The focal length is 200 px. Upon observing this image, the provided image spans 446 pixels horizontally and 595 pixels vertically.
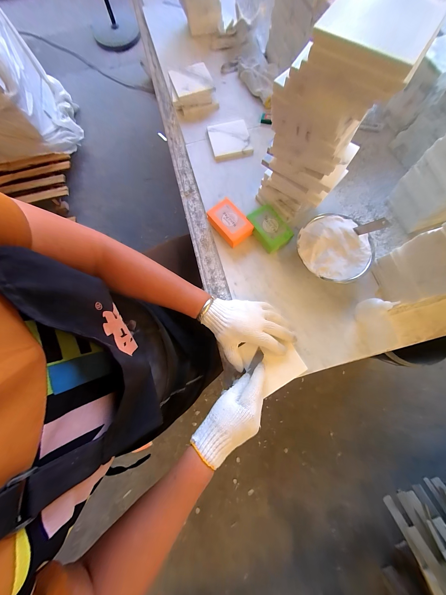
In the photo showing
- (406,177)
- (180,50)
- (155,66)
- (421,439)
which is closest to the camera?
(406,177)

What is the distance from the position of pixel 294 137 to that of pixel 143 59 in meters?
2.285

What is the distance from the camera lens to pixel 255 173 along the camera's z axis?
1.606ft

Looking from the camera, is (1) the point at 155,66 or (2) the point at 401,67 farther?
(1) the point at 155,66

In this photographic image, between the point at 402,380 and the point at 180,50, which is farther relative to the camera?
the point at 402,380

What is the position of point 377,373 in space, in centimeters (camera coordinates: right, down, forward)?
(88.5, 43.9, 114.9)

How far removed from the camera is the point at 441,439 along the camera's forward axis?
1.030 m

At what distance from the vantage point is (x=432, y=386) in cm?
113.0

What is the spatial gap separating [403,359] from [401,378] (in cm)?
46.5

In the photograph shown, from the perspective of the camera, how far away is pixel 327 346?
395mm

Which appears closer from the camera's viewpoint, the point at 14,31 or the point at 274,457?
the point at 274,457

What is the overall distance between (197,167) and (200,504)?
60.39 inches

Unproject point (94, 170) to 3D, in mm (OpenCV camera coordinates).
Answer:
(-1043, -1035, 1627)

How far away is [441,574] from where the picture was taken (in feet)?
2.436

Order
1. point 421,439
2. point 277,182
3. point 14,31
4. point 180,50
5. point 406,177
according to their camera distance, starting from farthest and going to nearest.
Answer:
1. point 14,31
2. point 421,439
3. point 180,50
4. point 406,177
5. point 277,182

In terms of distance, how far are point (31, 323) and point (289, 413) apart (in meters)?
1.223

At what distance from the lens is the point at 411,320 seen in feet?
1.370

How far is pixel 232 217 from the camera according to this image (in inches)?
17.07

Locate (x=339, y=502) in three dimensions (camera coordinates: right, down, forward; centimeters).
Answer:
(60.2, 106.3, 103.8)

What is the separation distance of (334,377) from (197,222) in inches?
45.84

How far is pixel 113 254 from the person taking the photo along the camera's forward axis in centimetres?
29.5

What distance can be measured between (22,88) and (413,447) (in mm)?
3031

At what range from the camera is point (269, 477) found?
1023 millimetres
